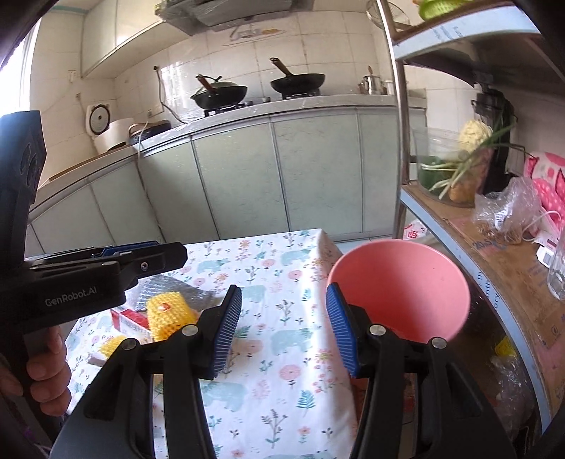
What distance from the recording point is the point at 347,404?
0.164 meters

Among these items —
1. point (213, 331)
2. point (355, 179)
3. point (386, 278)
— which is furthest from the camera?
point (355, 179)

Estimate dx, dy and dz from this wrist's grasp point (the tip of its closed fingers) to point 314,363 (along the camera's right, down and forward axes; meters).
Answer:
(0.033, 0.108, 0.079)

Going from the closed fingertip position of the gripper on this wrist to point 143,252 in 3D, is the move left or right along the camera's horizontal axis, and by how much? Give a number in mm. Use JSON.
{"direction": "left", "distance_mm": 87}

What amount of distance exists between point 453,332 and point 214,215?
3.724ft

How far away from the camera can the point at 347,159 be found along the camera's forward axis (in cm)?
95.9

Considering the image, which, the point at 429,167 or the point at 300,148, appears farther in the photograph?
the point at 300,148

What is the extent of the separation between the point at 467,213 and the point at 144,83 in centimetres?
208.3

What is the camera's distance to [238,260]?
16.11 inches

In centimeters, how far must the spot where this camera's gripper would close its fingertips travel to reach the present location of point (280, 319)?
17.2

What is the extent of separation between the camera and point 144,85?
118.3 centimetres

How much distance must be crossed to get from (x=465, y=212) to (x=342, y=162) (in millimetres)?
696

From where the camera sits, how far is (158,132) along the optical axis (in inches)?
41.30

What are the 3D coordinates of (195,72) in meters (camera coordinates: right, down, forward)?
(-0.644, -1.172, 1.178)

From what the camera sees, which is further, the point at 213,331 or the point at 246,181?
the point at 246,181

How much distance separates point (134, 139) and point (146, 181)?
0.944 feet

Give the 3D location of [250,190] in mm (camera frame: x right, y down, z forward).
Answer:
(-164, -211, 1062)

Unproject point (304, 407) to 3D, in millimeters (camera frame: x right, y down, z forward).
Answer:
(21, 175, 167)

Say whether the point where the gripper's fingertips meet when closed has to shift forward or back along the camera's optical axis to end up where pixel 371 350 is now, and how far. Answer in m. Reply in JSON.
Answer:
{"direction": "back", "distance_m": 0.061}

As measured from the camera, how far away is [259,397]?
0.607ft

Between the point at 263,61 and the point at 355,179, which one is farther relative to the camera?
the point at 263,61

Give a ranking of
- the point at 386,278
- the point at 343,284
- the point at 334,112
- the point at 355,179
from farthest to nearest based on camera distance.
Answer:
the point at 355,179 → the point at 334,112 → the point at 386,278 → the point at 343,284

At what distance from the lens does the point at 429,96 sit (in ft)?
2.364

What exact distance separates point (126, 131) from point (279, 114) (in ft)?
3.312

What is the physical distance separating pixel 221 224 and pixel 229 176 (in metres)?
0.282

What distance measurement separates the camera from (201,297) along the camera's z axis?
1.031 feet

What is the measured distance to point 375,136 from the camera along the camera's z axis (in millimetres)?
889
